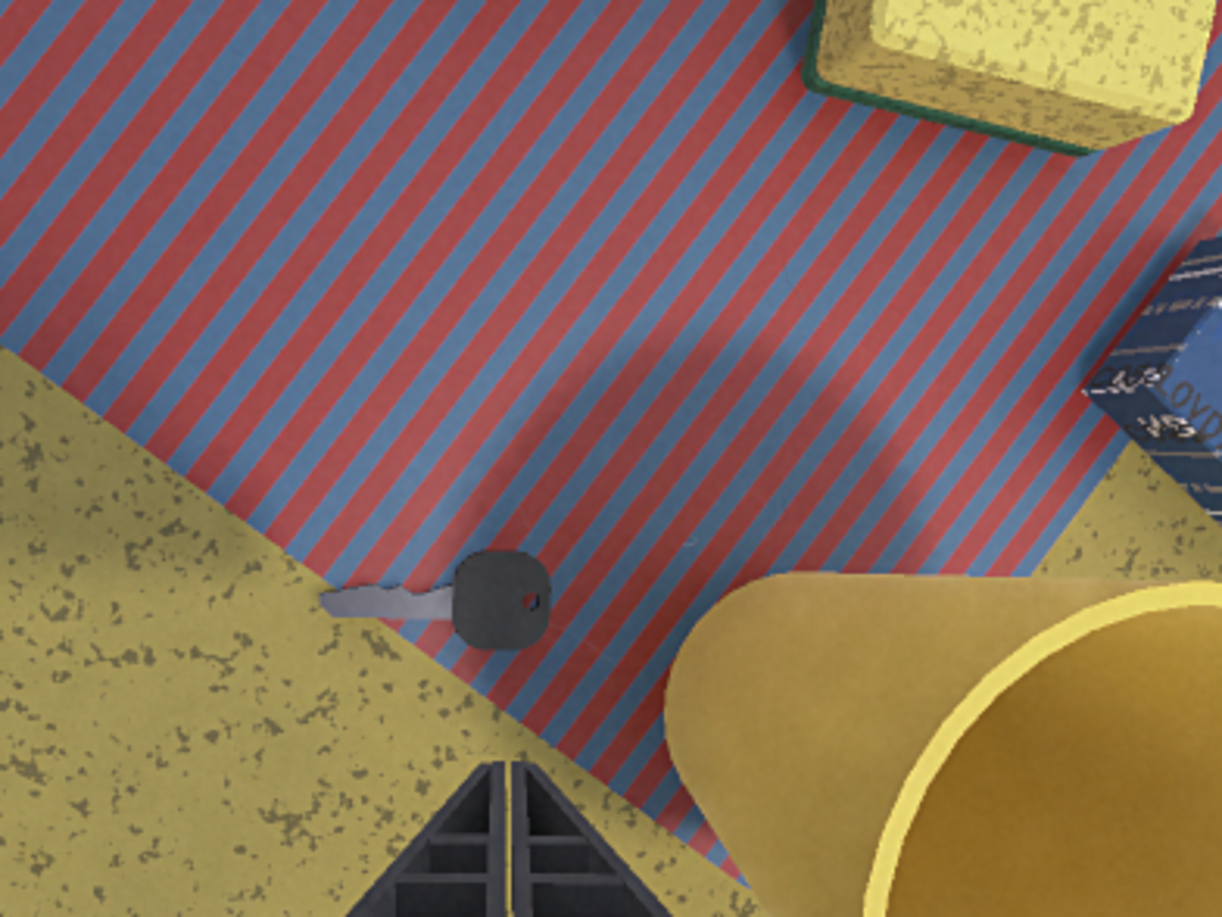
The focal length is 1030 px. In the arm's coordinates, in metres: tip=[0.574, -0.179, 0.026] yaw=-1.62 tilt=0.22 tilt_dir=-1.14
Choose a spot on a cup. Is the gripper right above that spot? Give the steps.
Cup: at (1048, 871)
Going straight down, the gripper lands at: (426, 656)
Gap right in the picture ≈ 0.114 m
Gap up in the picture ≈ -0.035 m
Picture right, in the arm's axes = (cos(yaw), sin(yaw)) = (cos(-1.62), sin(-1.62)) = (-0.049, -0.999)
Picture up, in the arm's axes = (-sin(yaw), cos(yaw)) = (0.999, -0.049)
Move = gap right * picture right + gap up * picture up = 0.114 * (-0.049, -0.999) + (-0.035) * (0.999, -0.049) = (-0.041, -0.112) m
Goal = tip + move = (0.574, -0.179) + (-0.041, -0.112) = (0.533, -0.291) m
Length of the move = sqrt((-0.041)^2 + (-0.112)^2) = 0.119 m
Lined up (within 0.02 m)? 0.119 >= 0.02, so no
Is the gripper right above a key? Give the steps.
Key: at (466, 600)
Going straight down, the gripper lands at: (426, 656)
Gap right in the picture ≈ 0.008 m
Gap up in the picture ≈ 0.013 m
Picture right, in the arm's axes = (cos(yaw), sin(yaw)) = (cos(-1.62), sin(-1.62)) = (-0.049, -0.999)
Picture up, in the arm's axes = (-sin(yaw), cos(yaw)) = (0.999, -0.049)
Move = gap right * picture right + gap up * picture up = 0.008 * (-0.049, -0.999) + 0.013 * (0.999, -0.049) = (0.013, -0.009) m
Goal = tip + move = (0.574, -0.179) + (0.013, -0.009) = (0.587, -0.188) m
Length of the move = sqrt(0.013^2 + (-0.009)^2) = 0.016 m
Lined up (within 0.02 m)? 0.016 < 0.02, so yes
